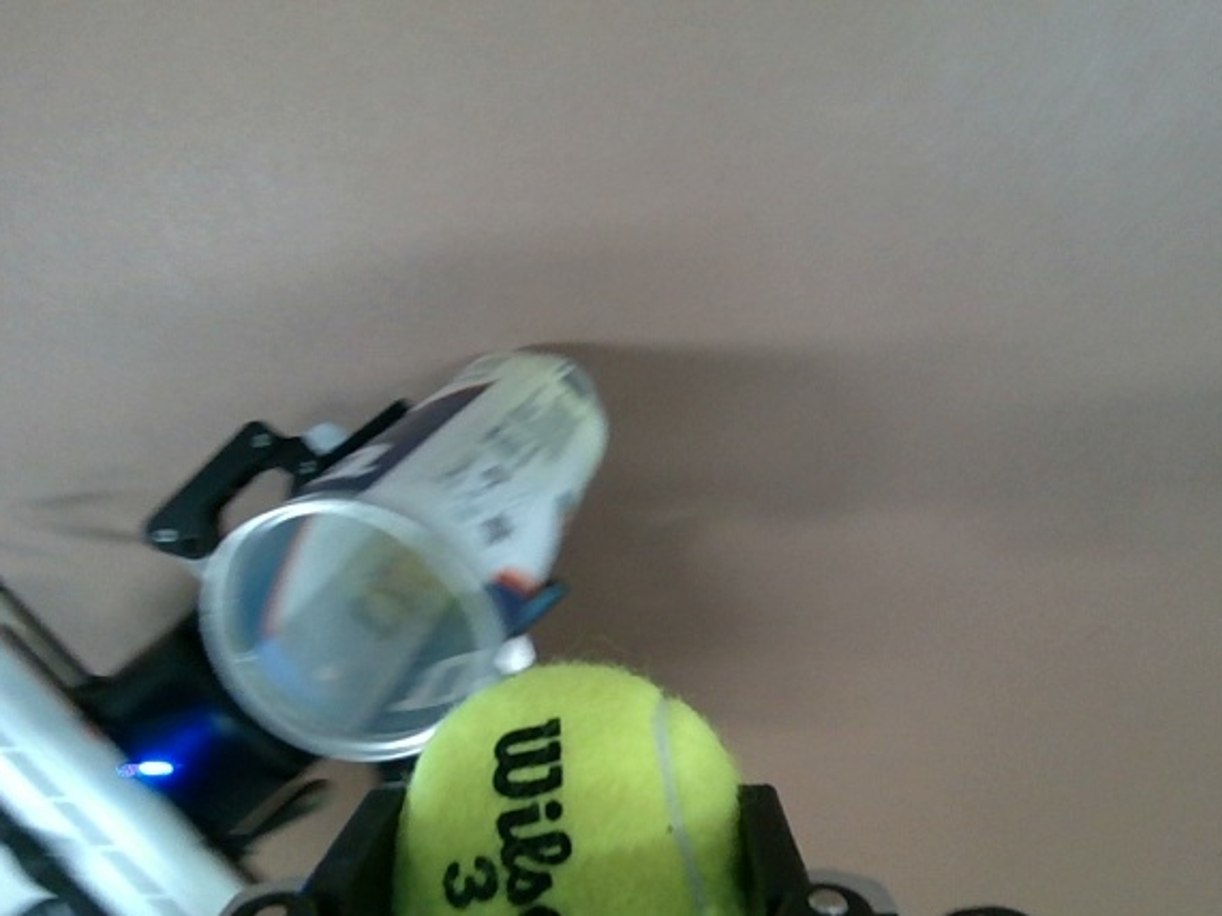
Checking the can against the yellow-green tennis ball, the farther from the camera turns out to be the can.
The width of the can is 7.2 centimeters.
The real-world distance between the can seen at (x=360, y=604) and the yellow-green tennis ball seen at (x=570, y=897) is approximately 13.2 centimeters.
